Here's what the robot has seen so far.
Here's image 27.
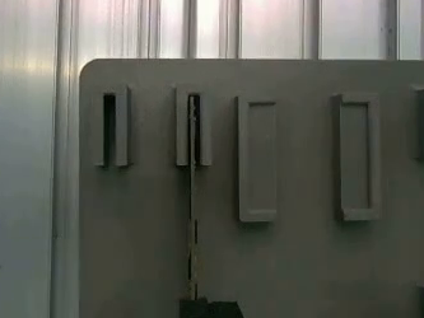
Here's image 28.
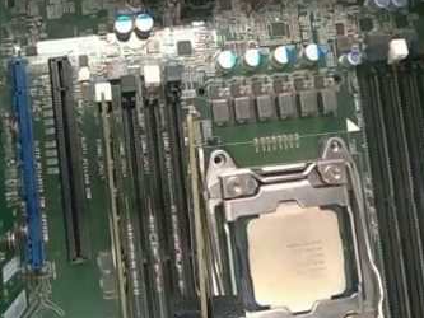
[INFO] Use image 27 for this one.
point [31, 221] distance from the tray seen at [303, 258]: 13.0 cm
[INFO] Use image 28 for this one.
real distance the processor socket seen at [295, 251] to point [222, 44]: 10.0 cm
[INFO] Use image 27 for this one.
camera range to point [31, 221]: 23.7 cm
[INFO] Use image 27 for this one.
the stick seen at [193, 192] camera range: 23.4 cm
